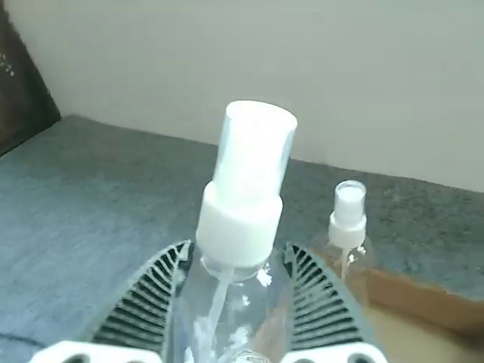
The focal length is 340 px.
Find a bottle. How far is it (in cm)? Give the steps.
Position in the image: (346, 251)
Opposite edges: (322, 247), (369, 241)
Size in the image = √((369 - 322)² + (247 - 241)²) = 47 px
True size ≈ 3.2 cm
Distance from the camera = focal length × true size / size in the image = 340 × 3.2 / 47 = 23.1 cm
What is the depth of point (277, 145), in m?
0.097
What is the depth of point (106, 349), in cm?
7.2
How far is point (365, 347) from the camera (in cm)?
7.5
